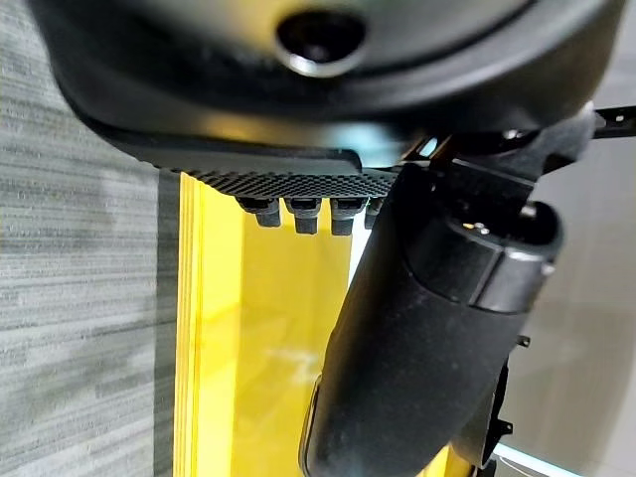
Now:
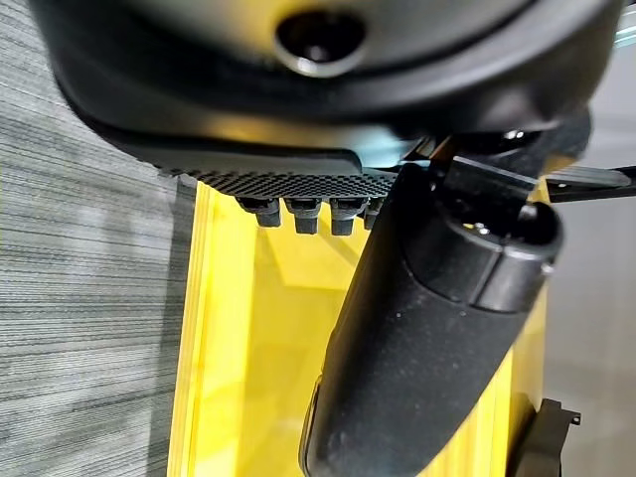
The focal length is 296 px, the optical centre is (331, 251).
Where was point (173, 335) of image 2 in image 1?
[169, 271]
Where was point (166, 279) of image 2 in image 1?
[157, 218]
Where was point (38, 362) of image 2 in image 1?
[42, 293]
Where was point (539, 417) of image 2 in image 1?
hidden
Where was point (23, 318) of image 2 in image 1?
[22, 252]
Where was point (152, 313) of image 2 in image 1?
[147, 250]
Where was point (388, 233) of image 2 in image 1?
on the gripper
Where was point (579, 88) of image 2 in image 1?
on the gripper
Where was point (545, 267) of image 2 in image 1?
on the gripper
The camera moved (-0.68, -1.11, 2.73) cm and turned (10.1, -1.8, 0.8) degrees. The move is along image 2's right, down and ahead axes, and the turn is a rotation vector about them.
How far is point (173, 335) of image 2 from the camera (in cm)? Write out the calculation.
Match in image 1: (169, 271)
Lens distortion: small
Corrected for the turn = (169, 271) rotated by (-10.1, 1.8, -0.8) degrees = (177, 326)
Parallax in y = 326 - 335 = -9 px, too small to triangulate
Estimated depth ≈ 60.8 cm
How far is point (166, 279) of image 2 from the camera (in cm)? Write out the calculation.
Match in image 1: (157, 218)
Lens distortion: small
Corrected for the turn = (157, 218) rotated by (-10.1, 1.8, -0.8) degrees = (170, 273)
Parallax in y = 273 - 279 = -6 px, too small to triangulate
Estimated depth ≈ 59.2 cm
